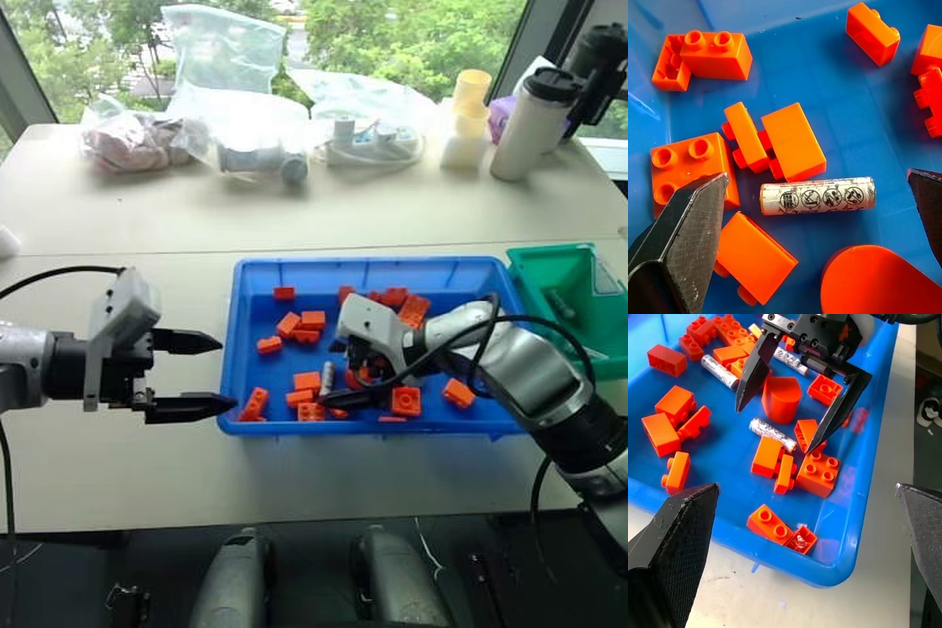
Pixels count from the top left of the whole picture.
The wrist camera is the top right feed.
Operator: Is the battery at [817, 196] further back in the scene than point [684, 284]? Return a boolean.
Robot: true
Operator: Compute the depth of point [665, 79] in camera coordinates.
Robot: 13.3 centimetres
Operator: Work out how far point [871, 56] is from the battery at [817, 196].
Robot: 8.2 centimetres
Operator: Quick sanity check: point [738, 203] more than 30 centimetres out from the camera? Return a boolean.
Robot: false
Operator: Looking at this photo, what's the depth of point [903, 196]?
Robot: 11.1 centimetres
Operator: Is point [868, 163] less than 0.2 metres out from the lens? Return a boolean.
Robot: true
